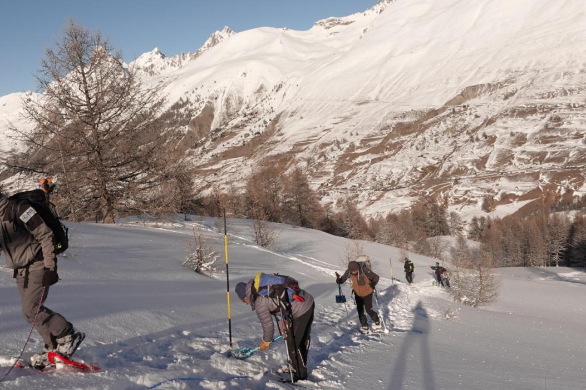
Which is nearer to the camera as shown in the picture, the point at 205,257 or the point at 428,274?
the point at 205,257

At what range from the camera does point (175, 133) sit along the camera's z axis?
1941 centimetres

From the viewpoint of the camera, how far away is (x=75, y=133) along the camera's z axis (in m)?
16.1

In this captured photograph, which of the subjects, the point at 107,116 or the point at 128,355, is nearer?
the point at 128,355

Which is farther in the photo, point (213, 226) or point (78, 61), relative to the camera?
point (213, 226)

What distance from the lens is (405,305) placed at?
15592mm

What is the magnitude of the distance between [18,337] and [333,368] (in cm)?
442

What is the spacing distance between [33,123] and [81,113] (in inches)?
104

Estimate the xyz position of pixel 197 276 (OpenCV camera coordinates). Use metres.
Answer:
(-2.84, 2.41, 11.55)

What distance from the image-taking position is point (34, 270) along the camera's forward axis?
13.0ft

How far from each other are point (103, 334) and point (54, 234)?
2270mm

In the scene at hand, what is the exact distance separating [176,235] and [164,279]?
23.6 feet

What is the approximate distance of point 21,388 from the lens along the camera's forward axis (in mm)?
3591

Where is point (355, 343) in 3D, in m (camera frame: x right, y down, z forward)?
(1.22, 3.00, 8.21)

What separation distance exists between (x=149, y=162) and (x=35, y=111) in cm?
519

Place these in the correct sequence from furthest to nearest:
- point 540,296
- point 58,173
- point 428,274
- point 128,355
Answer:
1. point 428,274
2. point 540,296
3. point 58,173
4. point 128,355

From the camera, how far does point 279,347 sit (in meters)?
6.69

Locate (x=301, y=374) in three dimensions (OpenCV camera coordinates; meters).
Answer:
(0.10, 2.39, 5.35)

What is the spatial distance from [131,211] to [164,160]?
2945mm

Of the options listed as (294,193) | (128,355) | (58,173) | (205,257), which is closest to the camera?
(128,355)

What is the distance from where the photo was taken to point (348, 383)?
5532 mm

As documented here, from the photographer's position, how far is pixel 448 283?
23.6 metres

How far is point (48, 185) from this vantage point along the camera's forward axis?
4363 mm
